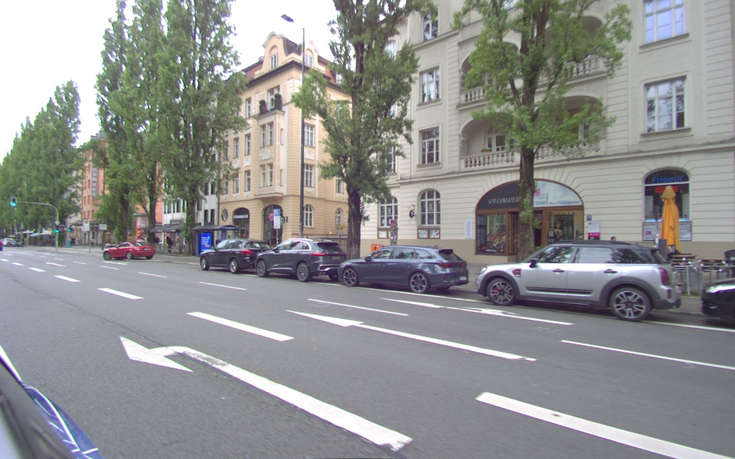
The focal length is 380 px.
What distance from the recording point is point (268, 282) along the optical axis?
1388cm

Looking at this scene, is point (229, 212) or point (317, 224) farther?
point (229, 212)

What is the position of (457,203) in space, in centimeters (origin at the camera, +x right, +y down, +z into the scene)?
(586, -146, 2345)

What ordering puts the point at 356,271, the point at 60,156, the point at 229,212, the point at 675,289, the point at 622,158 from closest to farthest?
the point at 675,289 < the point at 356,271 < the point at 622,158 < the point at 229,212 < the point at 60,156

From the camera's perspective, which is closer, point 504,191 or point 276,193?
point 504,191

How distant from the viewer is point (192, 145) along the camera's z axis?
3299cm

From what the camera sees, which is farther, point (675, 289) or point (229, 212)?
point (229, 212)

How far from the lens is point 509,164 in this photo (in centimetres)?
2141

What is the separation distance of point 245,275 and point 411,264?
351 inches

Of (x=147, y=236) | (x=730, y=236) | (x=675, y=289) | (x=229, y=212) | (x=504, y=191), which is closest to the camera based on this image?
(x=675, y=289)

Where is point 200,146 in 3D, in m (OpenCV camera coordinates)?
(-13.72, -6.77, 32.51)

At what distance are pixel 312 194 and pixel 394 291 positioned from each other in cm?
2757

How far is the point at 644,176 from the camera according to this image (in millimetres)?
17389

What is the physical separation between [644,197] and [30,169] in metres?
98.7

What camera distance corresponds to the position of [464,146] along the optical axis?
23.9m

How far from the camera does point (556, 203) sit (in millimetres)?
19823

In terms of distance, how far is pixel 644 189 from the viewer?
1748 cm

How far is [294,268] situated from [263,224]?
2627cm

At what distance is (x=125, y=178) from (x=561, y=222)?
38016 millimetres

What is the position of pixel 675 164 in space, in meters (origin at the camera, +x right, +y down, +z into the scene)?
(13.65, -2.71, 16.65)

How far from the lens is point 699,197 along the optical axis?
52.8 ft

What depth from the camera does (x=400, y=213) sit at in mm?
27979

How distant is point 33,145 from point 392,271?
9280 cm
